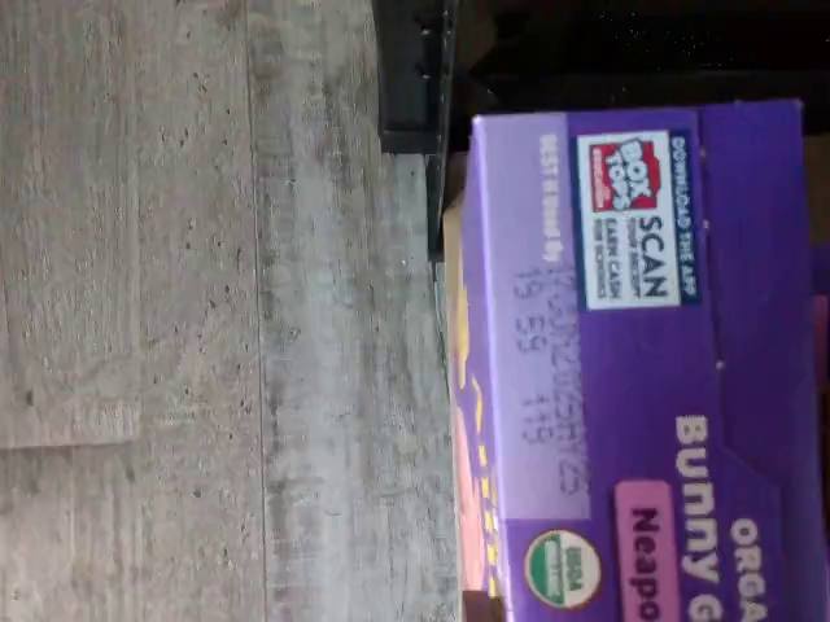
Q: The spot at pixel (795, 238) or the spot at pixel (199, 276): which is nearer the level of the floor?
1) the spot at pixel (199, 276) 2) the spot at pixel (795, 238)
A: 1)
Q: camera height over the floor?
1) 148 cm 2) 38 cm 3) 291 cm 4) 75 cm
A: 2)
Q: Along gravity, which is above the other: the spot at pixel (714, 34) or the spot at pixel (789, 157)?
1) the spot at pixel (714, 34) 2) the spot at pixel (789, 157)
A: 2)
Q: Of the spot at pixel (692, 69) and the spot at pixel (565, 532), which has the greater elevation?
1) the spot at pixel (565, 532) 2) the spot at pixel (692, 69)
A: 1)
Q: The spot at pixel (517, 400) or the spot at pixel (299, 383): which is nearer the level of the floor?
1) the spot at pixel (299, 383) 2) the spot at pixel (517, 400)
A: 1)
